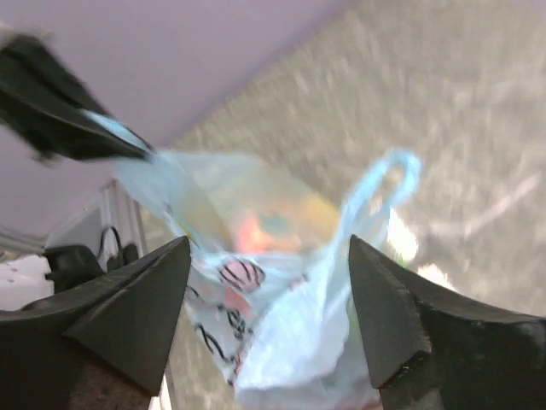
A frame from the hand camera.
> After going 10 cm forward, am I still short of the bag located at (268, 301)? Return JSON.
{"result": false}
